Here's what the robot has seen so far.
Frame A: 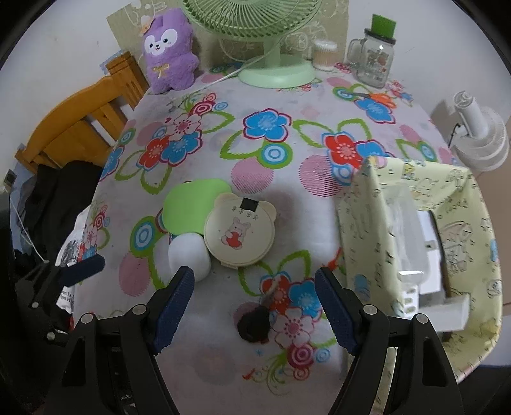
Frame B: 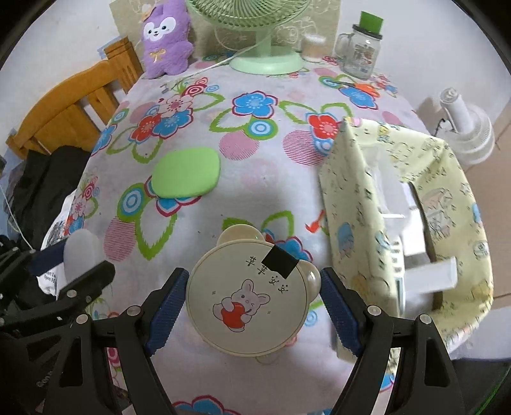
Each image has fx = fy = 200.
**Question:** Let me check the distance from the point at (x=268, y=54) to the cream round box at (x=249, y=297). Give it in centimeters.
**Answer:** approximately 47.6 centimeters

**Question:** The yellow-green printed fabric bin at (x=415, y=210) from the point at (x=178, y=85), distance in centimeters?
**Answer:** approximately 47.0 centimeters

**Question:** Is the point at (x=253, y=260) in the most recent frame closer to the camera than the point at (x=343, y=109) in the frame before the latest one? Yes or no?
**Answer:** yes

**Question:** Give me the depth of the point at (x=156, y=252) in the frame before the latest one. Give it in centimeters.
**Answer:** approximately 21.9 centimeters

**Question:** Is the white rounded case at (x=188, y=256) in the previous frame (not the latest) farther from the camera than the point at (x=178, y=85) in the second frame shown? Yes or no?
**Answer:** no

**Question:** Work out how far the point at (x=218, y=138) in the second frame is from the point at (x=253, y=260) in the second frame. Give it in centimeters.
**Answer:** approximately 20.6 centimeters

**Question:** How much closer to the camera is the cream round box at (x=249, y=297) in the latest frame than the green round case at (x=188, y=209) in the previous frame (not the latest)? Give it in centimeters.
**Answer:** 12.2 centimeters

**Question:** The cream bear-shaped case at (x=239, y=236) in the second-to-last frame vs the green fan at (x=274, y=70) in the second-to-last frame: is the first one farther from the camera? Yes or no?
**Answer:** no

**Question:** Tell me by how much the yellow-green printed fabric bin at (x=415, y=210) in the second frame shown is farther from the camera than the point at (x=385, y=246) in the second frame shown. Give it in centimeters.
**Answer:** approximately 5.3 centimeters

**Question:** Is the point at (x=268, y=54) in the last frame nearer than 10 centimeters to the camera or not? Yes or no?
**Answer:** no

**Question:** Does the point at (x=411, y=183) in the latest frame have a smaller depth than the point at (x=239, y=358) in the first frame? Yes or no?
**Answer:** no

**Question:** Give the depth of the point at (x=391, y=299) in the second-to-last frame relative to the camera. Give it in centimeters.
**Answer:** approximately 8.8 centimeters

